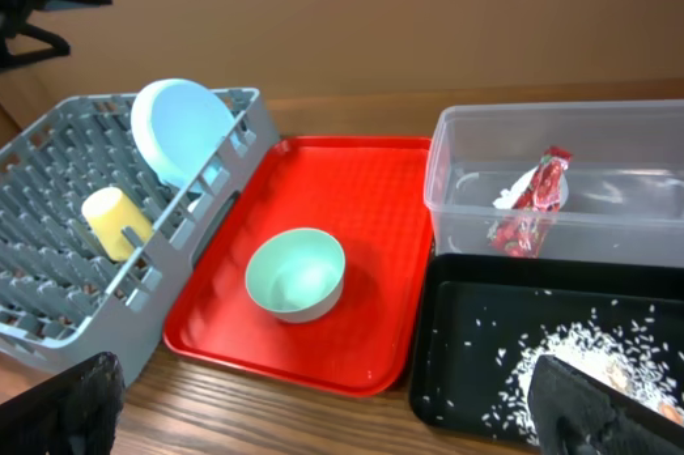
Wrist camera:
Question: The green bowl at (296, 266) sits on which side of the fingers, left or right?
a: right b: left
Answer: b: left

Question: How far does the hand need to go straight ahead to be even with the green bowl?
a: 23.6 in b: 36.2 in c: 15.5 in
Answer: c: 15.5 in

